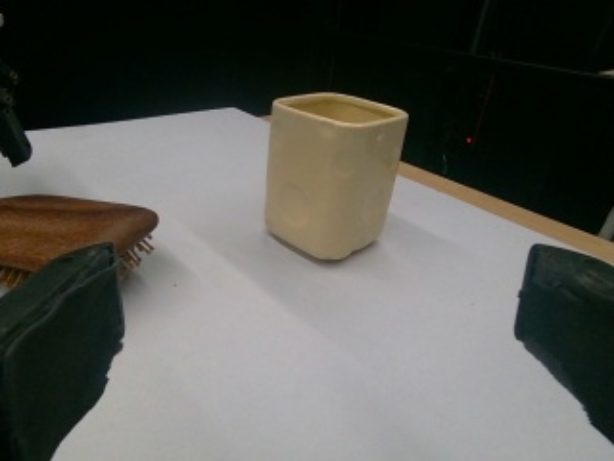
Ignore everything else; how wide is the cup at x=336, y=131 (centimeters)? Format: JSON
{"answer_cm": 9.6}
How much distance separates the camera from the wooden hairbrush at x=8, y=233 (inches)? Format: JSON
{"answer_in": 9.5}
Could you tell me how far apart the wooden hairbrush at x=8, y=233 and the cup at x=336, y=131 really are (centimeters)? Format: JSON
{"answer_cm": 20.7}
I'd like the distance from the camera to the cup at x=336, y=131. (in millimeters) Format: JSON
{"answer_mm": 264}
